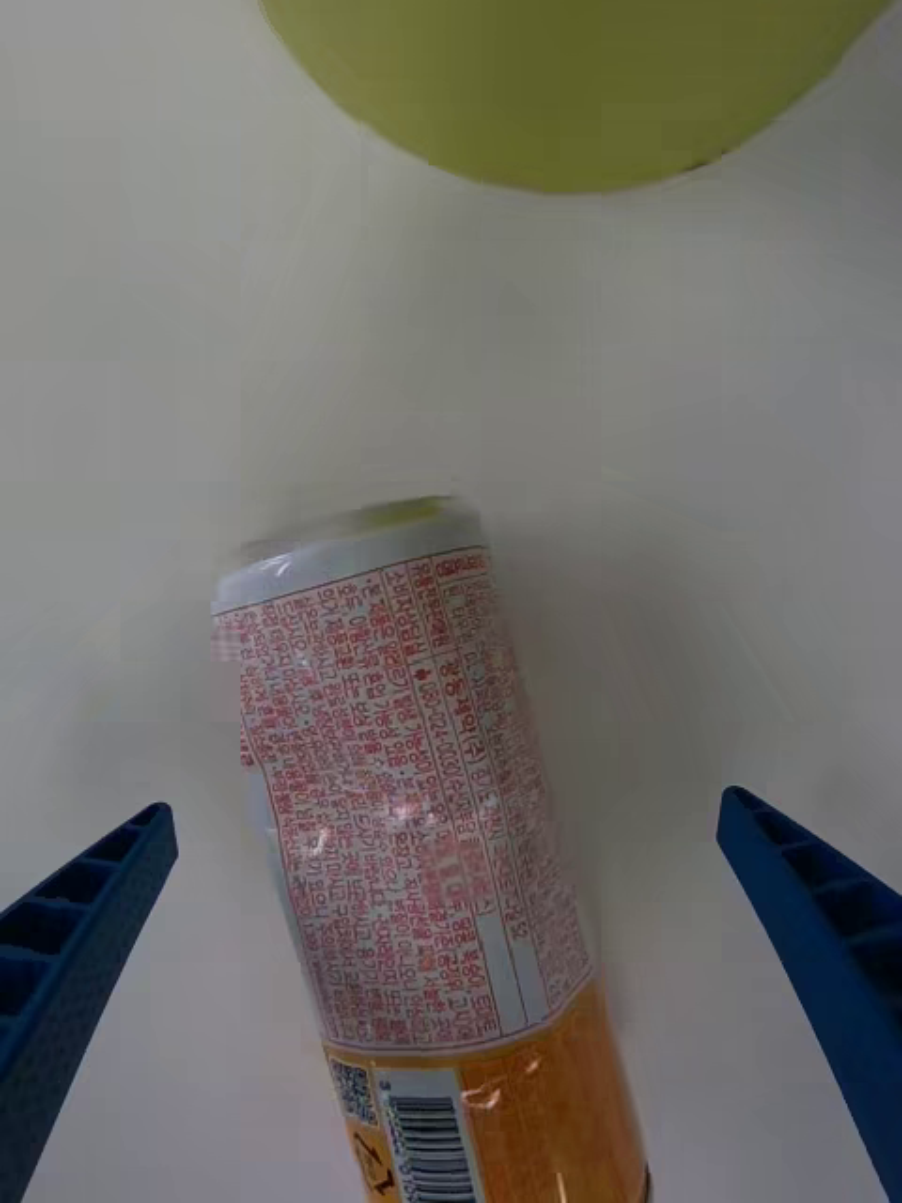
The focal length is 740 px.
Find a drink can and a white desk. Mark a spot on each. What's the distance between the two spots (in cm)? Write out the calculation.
Drink can: pixel (425, 828), depth ≈ 11.5 cm
White desk: pixel (170, 284), depth ≈ 16.6 cm
Difference in the image plane ≈ 12.3 cm
Depth difference = 16.6 − 11.5 = 5.1 cm
Distance = √(difference in the image plane² + depth difference²) = √(12.3² + 5.1²) = 13.3 cm
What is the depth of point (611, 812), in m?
0.17
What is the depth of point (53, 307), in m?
0.17
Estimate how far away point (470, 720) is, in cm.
11.7
